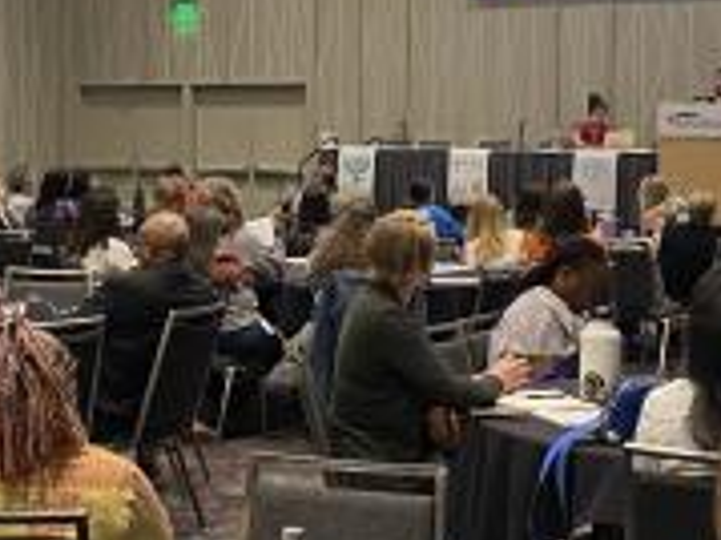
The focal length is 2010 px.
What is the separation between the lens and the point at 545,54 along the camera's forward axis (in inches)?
731

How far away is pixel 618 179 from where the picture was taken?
15661mm

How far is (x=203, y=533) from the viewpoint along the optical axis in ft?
25.6

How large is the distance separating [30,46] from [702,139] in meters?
8.17

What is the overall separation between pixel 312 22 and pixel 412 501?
1652 cm

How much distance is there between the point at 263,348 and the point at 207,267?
0.50 m

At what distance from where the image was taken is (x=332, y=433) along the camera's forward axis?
624 cm

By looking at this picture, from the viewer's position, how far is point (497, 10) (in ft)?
61.8

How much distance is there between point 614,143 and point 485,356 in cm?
1007

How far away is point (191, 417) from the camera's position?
7.66m

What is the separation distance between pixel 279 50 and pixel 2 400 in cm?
1666

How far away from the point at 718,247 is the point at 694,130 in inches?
175

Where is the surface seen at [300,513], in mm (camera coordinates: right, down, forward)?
(-115, 458, 3821)

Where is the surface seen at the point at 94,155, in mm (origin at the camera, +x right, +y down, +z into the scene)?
(-2874, -1240, 21627)

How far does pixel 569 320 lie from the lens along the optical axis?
21.7ft

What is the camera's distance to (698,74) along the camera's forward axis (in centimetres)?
1773

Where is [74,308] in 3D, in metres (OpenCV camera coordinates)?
(-1.21, 0.16, 8.47)

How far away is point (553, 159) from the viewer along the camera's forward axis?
16.1 m
